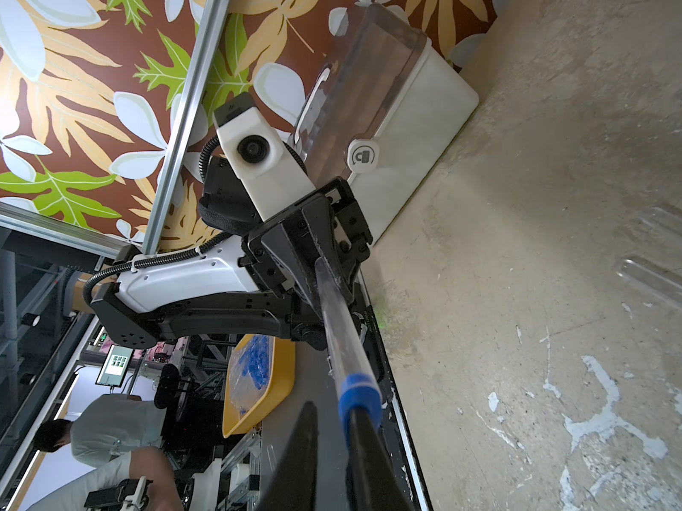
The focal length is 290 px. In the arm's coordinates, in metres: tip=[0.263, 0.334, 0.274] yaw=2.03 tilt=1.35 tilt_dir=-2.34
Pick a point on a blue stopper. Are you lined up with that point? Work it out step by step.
Blue stopper: pixel (359, 391)
Going straight down, the gripper lands at: (641, 473)
Error right in the image ≈ 0.010 m (measured in the arm's xy plane; from this camera angle, the point appears left of the landing spot)
Error up in the image ≈ 0.006 m
Image right, in the arm's axes = (cos(yaw), sin(yaw)) = (cos(2.03), sin(2.03)) = (-0.443, 0.896)
Image up, in the arm's axes = (-sin(yaw), cos(yaw)) = (-0.896, -0.443)
Move = error right × image right + error up × image up = 0.010 × (-0.443, 0.896) + 0.006 × (-0.896, -0.443) = (-0.010, 0.006) m
Target = tip + move = (0.263, 0.334) + (-0.010, 0.006) = (0.253, 0.340) m
Distance to move = √((-0.010)² + 0.006²) = 0.012 m
Lined up (within 0.02 m)? 0.012 < 0.02, so yes
